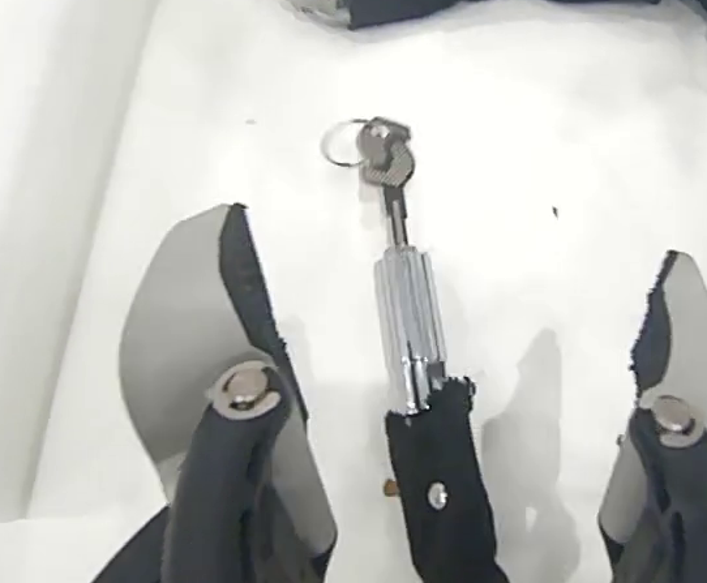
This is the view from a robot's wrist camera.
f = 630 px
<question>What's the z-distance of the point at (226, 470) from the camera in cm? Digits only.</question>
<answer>8.1</answer>
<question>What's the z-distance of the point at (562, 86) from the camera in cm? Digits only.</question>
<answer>22.0</answer>
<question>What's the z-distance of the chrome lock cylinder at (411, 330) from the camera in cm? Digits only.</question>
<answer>18.6</answer>
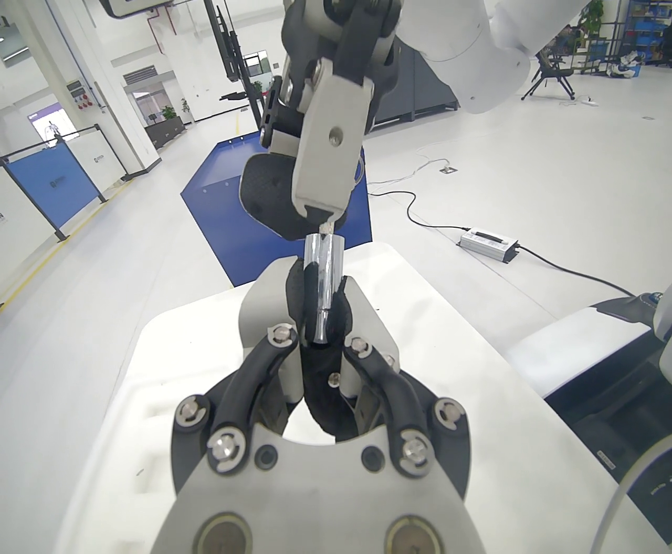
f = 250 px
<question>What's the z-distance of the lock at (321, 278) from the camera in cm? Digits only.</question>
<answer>11.1</answer>
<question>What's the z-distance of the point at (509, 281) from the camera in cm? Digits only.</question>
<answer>122.4</answer>
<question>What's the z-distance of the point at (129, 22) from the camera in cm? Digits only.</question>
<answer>451.8</answer>
